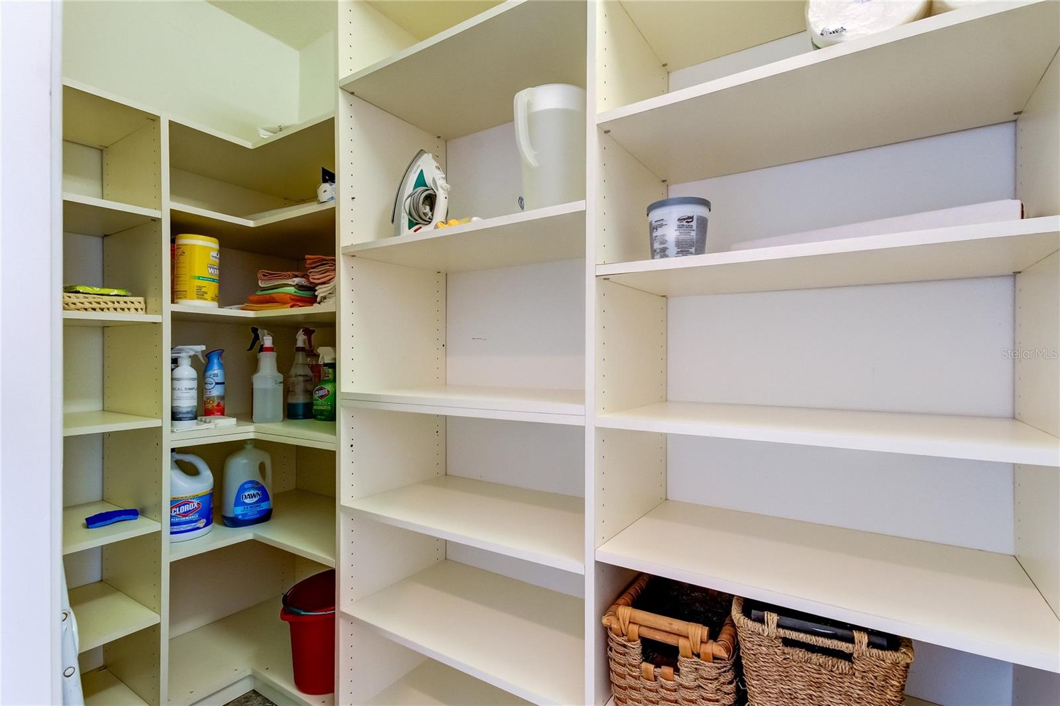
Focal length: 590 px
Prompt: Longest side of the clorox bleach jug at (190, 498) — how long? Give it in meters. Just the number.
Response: 0.24

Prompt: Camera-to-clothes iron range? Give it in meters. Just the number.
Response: 1.45

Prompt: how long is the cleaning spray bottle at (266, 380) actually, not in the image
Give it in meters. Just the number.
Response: 0.29

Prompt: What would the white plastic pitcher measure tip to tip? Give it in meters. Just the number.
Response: 0.26

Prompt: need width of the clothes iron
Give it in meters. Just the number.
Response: 0.13

